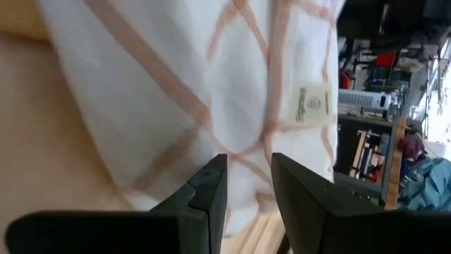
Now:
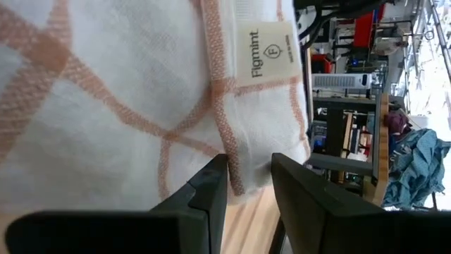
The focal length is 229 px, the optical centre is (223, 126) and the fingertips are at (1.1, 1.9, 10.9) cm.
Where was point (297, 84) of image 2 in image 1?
[330, 127]
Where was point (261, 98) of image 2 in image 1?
[300, 136]
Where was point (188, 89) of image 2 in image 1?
[256, 127]
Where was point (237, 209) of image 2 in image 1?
[252, 222]
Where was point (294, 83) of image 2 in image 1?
[327, 127]
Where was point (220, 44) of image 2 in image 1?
[279, 96]
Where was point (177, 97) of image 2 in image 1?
[248, 132]
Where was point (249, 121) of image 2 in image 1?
[289, 152]
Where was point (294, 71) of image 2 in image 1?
[328, 119]
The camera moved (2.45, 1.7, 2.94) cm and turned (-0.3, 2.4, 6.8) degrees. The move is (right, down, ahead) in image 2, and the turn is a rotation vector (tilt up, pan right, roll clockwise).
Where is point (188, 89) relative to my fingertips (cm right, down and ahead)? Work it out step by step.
In image 1: (256, 127)
Lens distortion: small
With the camera's turn undone = (256, 127) rotated by (0.3, -2.4, -6.8) degrees = (246, 122)
Disparity in x = 246 - 188 = 58 px
Pixels from centre = 246 - 223 = 23 px
Depth = (focal length * move right - pixels from centre * move ahead) / disparity = (229 * 2.45 - 23 * 2.94) / 58 = (561.05 - 67.62) / 58 = 493.43 / 58 = 8.5 cm
Right of the camera = (x - centre x) * depth / focal length = (188 - 223) * 8.5 / 229 = -1.3 cm
Down from the camera = (y - centre y) * depth / focal length = (89 - 126) * 8.5 / 229 = -1.4 cm
From the fingertips = (right, down, depth) - fingertips = (-1.3, -1.4, 8.5) - (1.1, 1.9, 10.9) = (-2.4, -3.3, -2.4) cm
If I closed now, would that point be between the fingertips? no
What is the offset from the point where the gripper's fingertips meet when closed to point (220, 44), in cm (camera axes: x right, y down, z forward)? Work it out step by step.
In image 1: (279, 96)
Lens distortion: small
With the camera's turn undone = (279, 96) rotated by (0.3, -2.4, -6.8) degrees = (265, 89)
Disparity in x = 265 - 220 = 45 px
Pixels from centre = 265 - 223 = 42 px
Depth = (focal length * move right - pixels from centre * move ahead) / disparity = (229 * 2.45 - 42 * 2.94) / 45 = (561.05 - 123.48) / 45 = 437.57 / 45 = 9.7 cm
Right of the camera = (x - centre x) * depth / focal length = (220 - 223) * 9.7 / 229 = -0.1 cm
Down from the camera = (y - centre y) * depth / focal length = (44 - 126) * 9.7 / 229 = -3.5 cm
From the fingertips = (right, down, depth) - fingertips = (-0.1, -3.5, 9.7) - (1.1, 1.9, 10.9) = (-1.2, -5.4, -1.2) cm
If I closed now, would that point be between the fingertips? no
